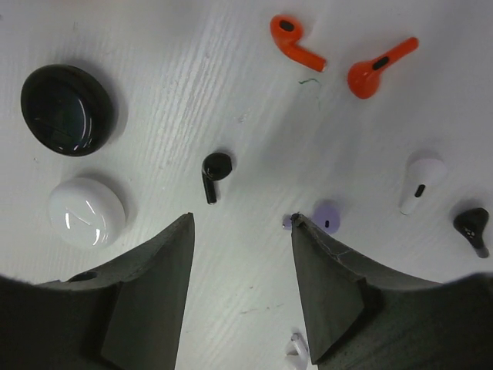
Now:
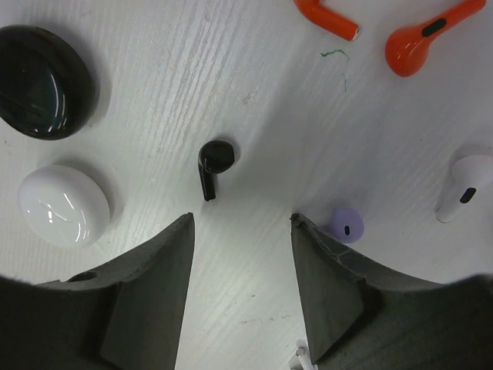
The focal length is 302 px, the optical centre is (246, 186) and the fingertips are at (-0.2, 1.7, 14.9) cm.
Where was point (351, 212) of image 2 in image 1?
[330, 208]
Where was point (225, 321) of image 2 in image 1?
[226, 313]
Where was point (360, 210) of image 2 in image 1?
[337, 206]
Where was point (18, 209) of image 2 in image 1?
[45, 216]
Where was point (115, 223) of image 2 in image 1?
[129, 226]
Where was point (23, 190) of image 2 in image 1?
[50, 199]
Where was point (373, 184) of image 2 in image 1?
[346, 185]
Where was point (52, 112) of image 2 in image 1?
[80, 133]
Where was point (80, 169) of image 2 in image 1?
[100, 180]
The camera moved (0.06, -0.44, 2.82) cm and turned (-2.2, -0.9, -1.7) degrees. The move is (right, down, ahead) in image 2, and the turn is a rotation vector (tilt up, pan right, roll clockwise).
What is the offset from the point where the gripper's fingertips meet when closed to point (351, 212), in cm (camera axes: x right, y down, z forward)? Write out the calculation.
In image 1: (330, 208)
Lens distortion: small
Corrected for the turn = (330, 208) rotated by (2.2, 0.9, 1.7) degrees = (334, 199)
Disparity in x = 334 - 351 = -17 px
Pixels from centre = 334 - 246 = 88 px
Depth = (focal length * move right - pixels from centre * move ahead) / disparity = (302 * 0.06 - 88 * 2.82) / (-17) = (18.12 - 248.16) / (-17) = -230.04 / (-17) = 13.5 cm
Right of the camera = (x - centre x) * depth / focal length = (351 - 246) * 13.5 / 302 = 4.7 cm
Down from the camera = (y - centre y) * depth / focal length = (212 - 186) * 13.5 / 302 = 1.2 cm
From the fingertips = (right, down, depth) - fingertips = (4.7, 1.2, 13.5) - (-0.2, 1.7, 14.9) = (4.9, -0.5, -1.4) cm
Between the fingers? maybe
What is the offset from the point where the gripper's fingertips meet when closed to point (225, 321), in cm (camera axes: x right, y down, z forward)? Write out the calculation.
In image 1: (226, 313)
Lens distortion: small
Corrected for the turn = (226, 313) rotated by (2.2, 0.9, 1.7) degrees = (227, 299)
Disparity in y = 299 - 321 = -22 px
Pixels from centre = 299 - 186 = 113 px
Depth = (focal length * move down - pixels from centre * move ahead) / disparity = (302 * (-0.44) - 113 * 2.82) / (-22) = (-132.88 - 318.66) / (-22) = -451.54 / (-22) = 20.5 cm
Right of the camera = (x - centre x) * depth / focal length = (225 - 246) * 20.5 / 302 = -1.4 cm
Down from the camera = (y - centre y) * depth / focal length = (321 - 186) * 20.5 / 302 = 9.2 cm
From the fingertips = (right, down, depth) - fingertips = (-1.4, 9.2, 20.5) - (-0.2, 1.7, 14.9) = (-1.2, 7.5, 5.6) cm
Between the fingers? no
